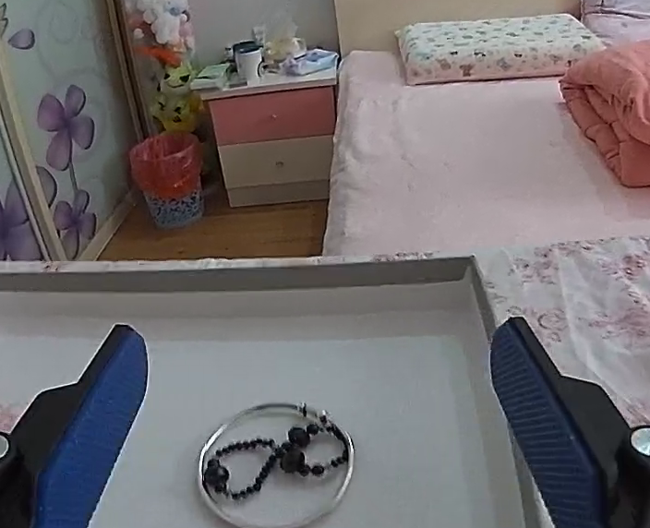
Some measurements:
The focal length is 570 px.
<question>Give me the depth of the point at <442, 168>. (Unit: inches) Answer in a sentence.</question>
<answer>In camera coordinates, the point at <442, 168> has a depth of 46 inches.</answer>
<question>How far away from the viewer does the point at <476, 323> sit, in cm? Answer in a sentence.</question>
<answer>The distance between the lens and the point at <476, 323> is 29 centimetres.</answer>
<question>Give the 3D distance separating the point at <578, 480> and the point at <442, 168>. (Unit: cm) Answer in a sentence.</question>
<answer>Going straight from the point at <578, 480> to the point at <442, 168> covers 115 centimetres.</answer>
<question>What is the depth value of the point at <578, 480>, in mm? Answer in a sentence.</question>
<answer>The point at <578, 480> is at a depth of 75 millimetres.</answer>
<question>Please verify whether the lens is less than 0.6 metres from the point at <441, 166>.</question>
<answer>no</answer>
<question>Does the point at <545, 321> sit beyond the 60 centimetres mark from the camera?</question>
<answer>no</answer>
